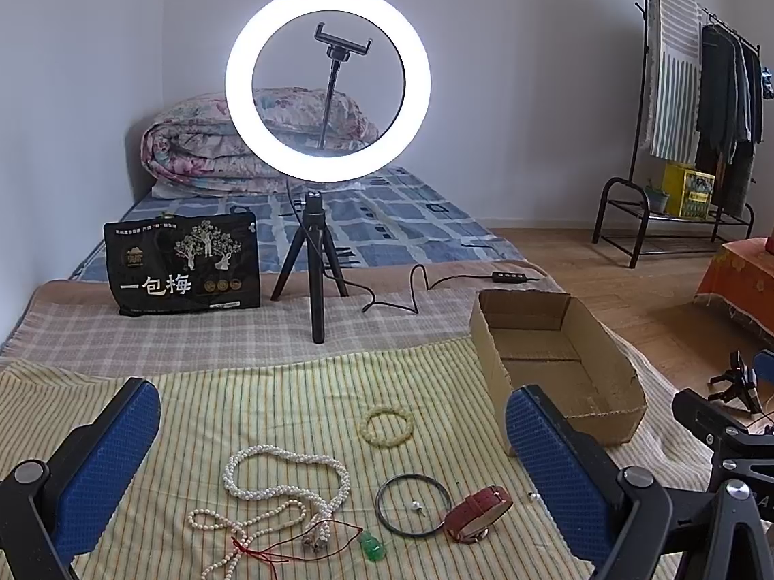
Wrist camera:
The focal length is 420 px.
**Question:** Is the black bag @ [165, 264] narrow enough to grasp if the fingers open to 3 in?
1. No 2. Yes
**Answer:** 1.

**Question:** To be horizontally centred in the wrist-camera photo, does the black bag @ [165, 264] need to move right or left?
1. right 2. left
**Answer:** 1.

